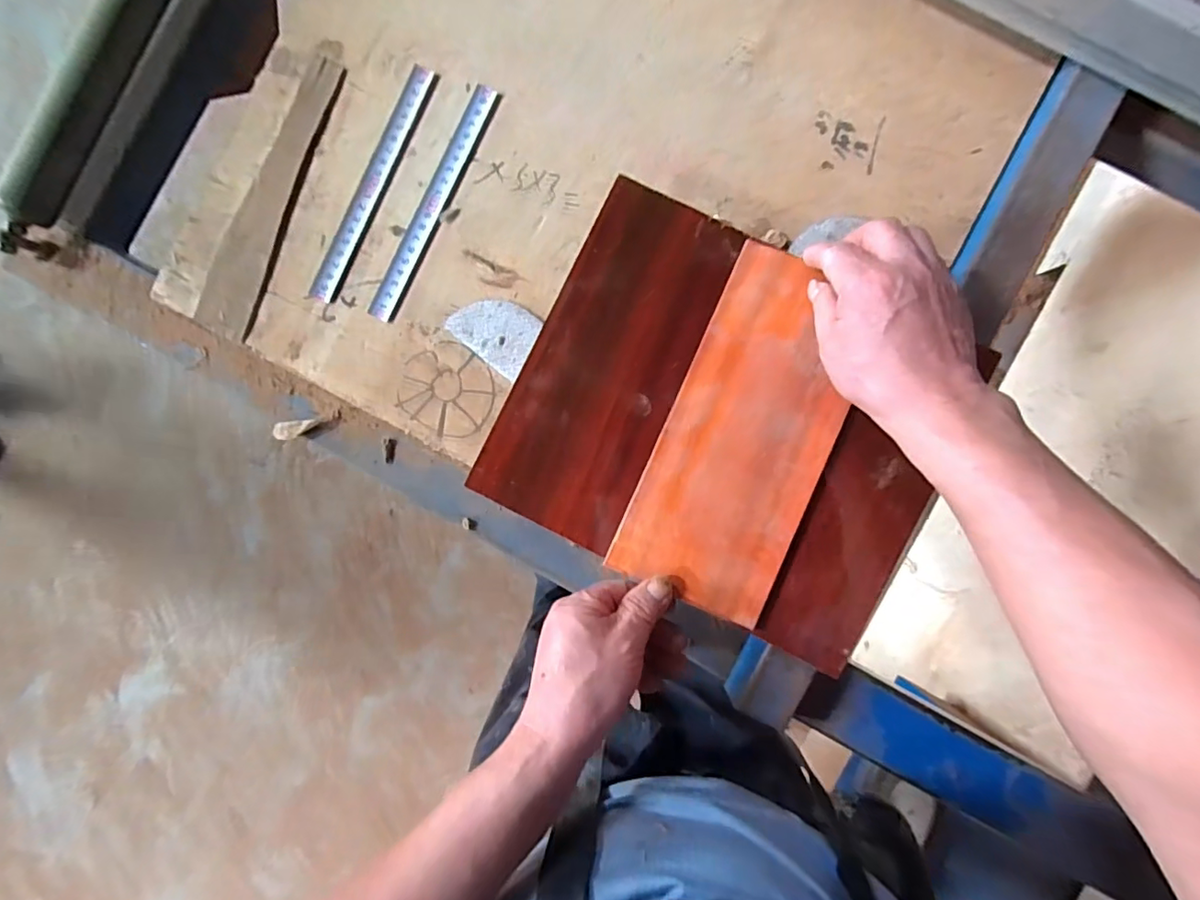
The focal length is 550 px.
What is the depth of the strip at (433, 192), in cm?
43.6
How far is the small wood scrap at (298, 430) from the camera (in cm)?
45.2
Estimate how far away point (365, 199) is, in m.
0.439
